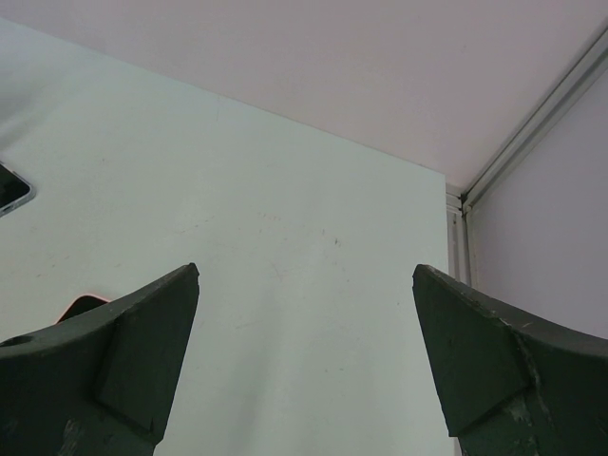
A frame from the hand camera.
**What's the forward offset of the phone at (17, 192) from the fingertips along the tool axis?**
About 9.0 inches

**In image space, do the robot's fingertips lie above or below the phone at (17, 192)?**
Below

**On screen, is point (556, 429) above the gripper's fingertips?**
Nope

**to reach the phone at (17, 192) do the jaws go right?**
Nope

